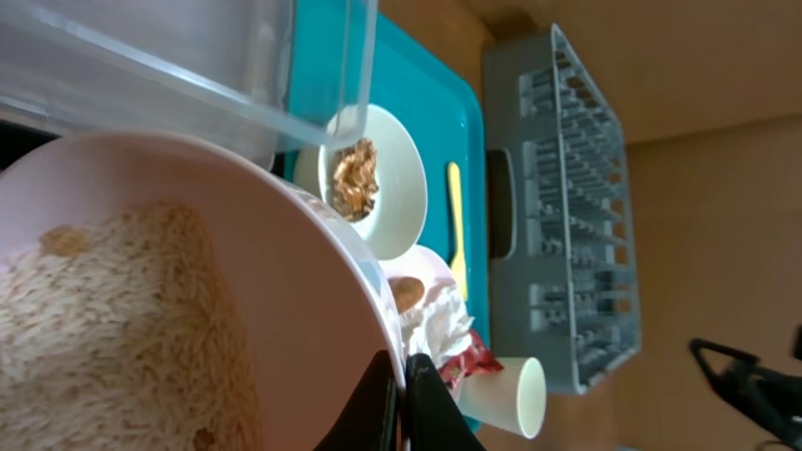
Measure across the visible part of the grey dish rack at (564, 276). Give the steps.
Real span ≈ 47.9 cm
Edges: (555, 25), (567, 391)
Span in pixels = √((567 − 555)² + (391 − 25)²) = 366 px
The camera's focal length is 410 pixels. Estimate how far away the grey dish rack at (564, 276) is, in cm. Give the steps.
Distance = focal length × real span ÷ span in pixels = 410 × 47.9 ÷ 366 = 53.7 cm
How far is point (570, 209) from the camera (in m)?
0.81
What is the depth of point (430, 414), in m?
0.06
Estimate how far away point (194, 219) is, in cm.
11.9
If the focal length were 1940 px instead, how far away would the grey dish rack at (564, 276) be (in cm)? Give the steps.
Distance = focal length × real span ÷ span in pixels = 1940 × 47.9 ÷ 366 = 253.9 cm
